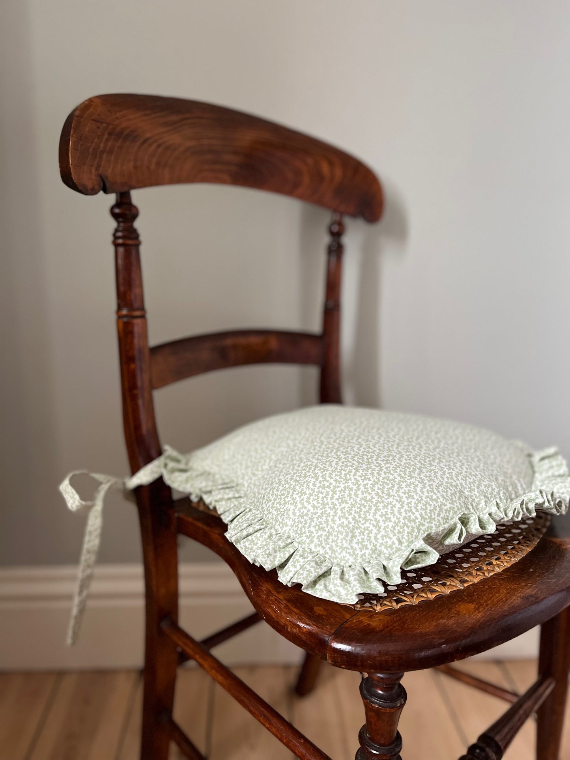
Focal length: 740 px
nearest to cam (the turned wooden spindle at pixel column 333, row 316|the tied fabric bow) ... The tied fabric bow.
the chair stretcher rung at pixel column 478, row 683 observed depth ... 0.923 m.
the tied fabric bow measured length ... 0.249 m.
